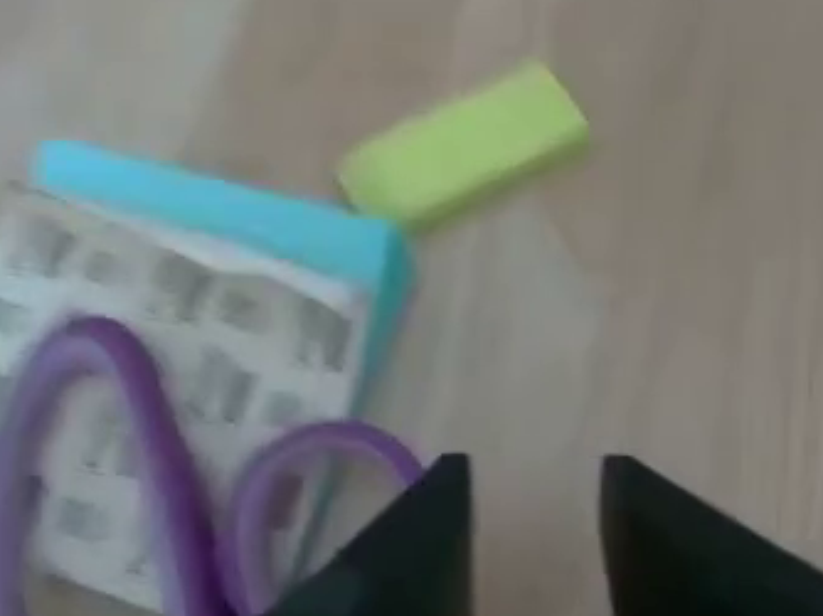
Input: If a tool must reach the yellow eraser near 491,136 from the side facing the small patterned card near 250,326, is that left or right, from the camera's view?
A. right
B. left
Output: B
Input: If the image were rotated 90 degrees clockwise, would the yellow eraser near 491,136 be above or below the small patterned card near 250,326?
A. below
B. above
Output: A
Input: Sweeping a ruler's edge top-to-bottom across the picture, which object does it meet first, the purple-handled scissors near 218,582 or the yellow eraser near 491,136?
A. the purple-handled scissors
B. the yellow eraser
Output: B
